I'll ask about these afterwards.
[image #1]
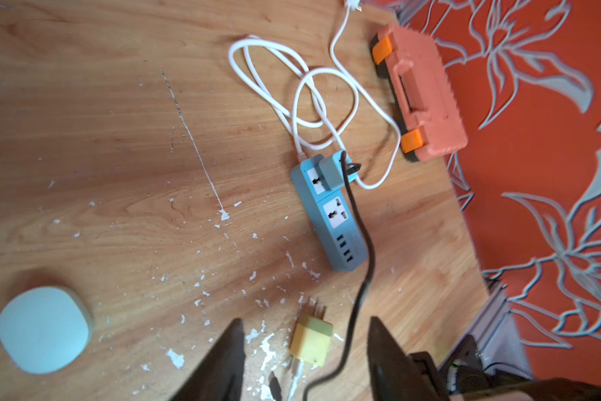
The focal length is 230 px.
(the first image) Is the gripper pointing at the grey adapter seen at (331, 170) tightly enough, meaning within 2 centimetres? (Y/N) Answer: N.
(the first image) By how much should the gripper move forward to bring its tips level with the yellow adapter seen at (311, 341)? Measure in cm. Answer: About 10.9 centimetres.
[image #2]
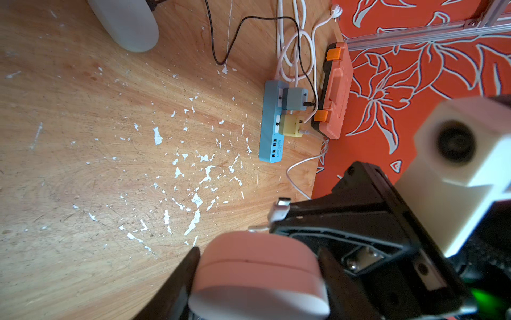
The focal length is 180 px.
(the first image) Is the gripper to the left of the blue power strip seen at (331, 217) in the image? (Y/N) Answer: Y.
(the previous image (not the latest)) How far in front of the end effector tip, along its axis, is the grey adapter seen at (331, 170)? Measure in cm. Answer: About 21.5 centimetres.
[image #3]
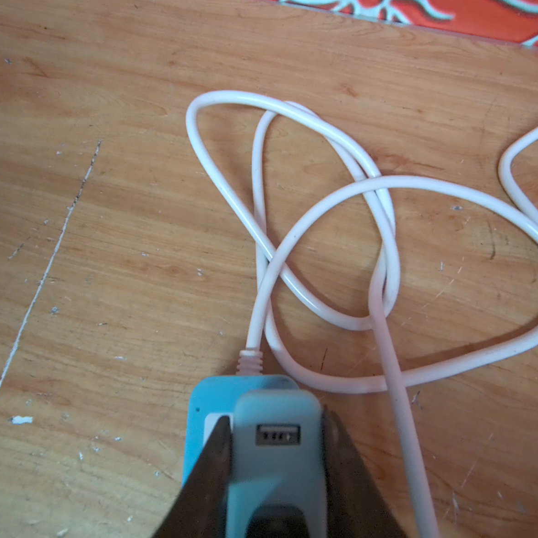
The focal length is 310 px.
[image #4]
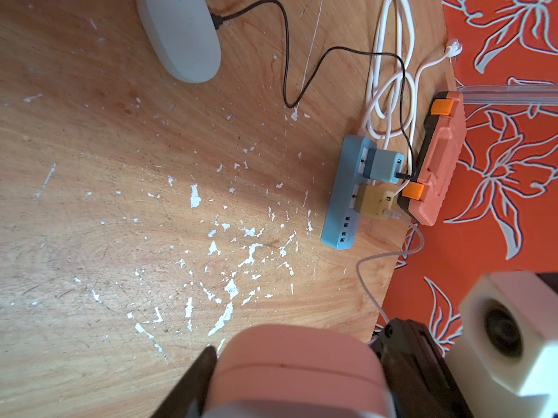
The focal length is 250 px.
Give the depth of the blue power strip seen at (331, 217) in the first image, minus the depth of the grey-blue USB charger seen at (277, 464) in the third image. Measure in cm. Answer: 23.9 centimetres.
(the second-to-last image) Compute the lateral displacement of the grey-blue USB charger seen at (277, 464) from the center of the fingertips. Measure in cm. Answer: 0.1 centimetres left.
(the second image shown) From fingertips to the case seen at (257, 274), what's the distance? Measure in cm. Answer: About 3.0 centimetres.
